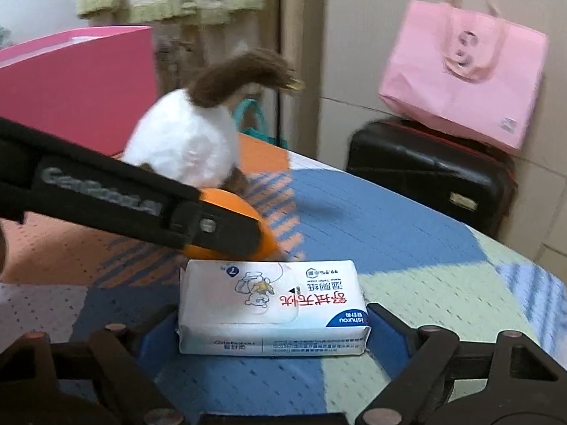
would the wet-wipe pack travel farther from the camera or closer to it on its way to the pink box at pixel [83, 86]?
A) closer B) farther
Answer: B
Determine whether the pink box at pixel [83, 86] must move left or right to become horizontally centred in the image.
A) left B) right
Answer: B
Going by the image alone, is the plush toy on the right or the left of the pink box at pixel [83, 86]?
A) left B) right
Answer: B
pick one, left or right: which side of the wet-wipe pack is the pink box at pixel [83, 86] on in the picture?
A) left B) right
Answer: A
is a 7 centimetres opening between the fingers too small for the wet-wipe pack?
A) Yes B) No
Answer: B
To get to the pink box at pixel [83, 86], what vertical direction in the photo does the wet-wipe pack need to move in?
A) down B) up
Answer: B
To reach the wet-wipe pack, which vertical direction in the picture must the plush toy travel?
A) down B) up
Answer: A
